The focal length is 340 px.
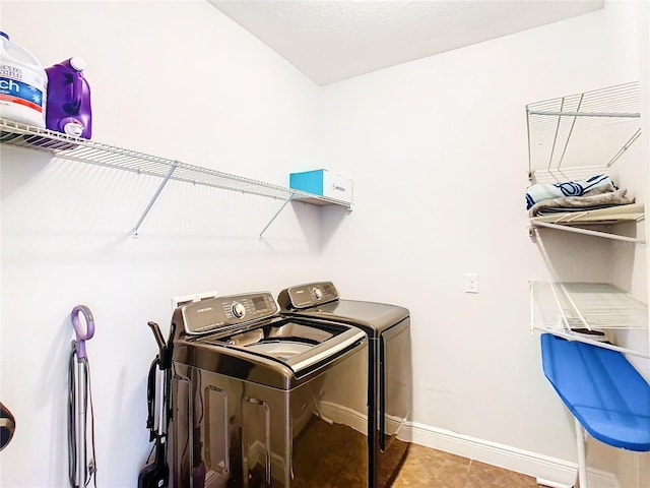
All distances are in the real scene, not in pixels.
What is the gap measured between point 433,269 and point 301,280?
910 mm

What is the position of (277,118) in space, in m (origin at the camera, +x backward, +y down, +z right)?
(-2.29, -0.83, -0.31)

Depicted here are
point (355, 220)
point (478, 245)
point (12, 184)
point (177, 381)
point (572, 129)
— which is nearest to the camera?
point (12, 184)

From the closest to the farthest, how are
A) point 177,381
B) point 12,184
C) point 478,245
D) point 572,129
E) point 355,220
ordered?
point 12,184
point 177,381
point 572,129
point 478,245
point 355,220

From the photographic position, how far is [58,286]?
119cm

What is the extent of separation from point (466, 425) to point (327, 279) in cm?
132

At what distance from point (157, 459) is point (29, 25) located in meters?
1.65

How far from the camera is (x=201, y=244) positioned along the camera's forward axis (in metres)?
1.73

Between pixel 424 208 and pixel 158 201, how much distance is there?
158 centimetres

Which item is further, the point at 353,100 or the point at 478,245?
the point at 353,100

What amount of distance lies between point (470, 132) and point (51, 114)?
6.84ft

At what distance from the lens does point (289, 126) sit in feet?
7.90

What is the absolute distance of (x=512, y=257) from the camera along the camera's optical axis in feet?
6.63

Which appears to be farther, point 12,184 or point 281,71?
point 281,71

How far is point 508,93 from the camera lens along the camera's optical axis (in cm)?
205

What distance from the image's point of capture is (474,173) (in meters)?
2.13

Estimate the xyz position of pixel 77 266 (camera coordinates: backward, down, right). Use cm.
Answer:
(-125, 8, -90)

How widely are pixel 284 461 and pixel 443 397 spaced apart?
1471 millimetres

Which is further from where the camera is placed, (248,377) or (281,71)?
(281,71)

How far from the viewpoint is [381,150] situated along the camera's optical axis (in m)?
2.45

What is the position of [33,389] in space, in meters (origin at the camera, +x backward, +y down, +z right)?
(-1.12, 0.48, -0.95)

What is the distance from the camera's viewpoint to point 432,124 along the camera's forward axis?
2279mm

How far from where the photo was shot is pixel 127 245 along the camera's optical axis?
141 cm
